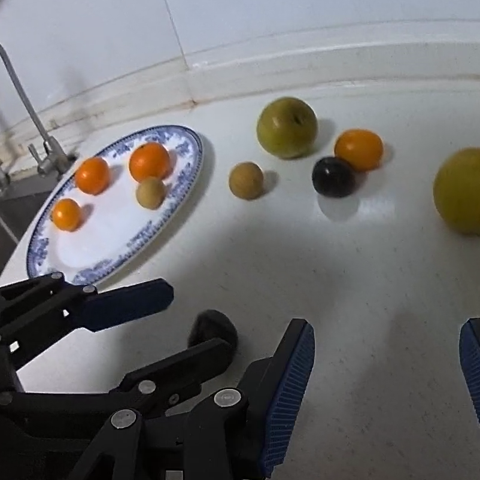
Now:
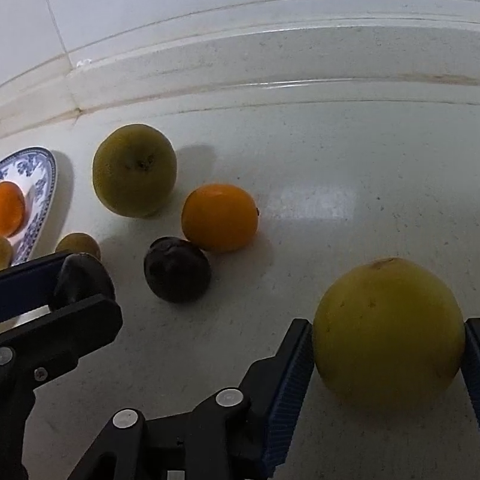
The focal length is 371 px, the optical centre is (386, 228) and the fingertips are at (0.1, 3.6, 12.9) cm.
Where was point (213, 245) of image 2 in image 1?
[354, 164]
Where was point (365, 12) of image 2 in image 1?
[430, 32]
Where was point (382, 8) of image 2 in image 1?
[441, 30]
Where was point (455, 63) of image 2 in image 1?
out of view
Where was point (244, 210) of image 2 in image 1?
[376, 142]
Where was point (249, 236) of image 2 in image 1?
[377, 161]
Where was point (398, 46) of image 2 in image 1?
[453, 56]
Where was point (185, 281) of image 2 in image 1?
[338, 183]
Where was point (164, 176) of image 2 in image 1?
[311, 130]
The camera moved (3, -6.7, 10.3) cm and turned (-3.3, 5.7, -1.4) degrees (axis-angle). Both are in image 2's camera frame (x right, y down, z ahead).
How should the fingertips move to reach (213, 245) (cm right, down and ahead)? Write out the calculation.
Match in image 1: (354, 164)
Lens distortion: too large to triangulate
Depth: about 14.6 cm
Right of the camera: about -7.3 cm
Down from the camera: about 0.7 cm
From the fingertips = (right, down, depth) - fingertips = (-7.3, 0.7, 14.6) - (0.1, 3.6, 12.9) = (-7.4, -2.9, 1.7) cm
Between the fingers? no
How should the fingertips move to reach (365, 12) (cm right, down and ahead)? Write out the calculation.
Match in image 1: (430, 32)
Lens distortion: too large to triangulate
Depth: about 22.1 cm
Right of the camera: about -1.4 cm
Down from the camera: about -14.7 cm
From the fingertips = (right, down, depth) - fingertips = (-1.4, -14.7, 22.1) - (0.1, 3.6, 12.9) = (-1.5, -18.3, 9.2) cm
Between the fingers? no
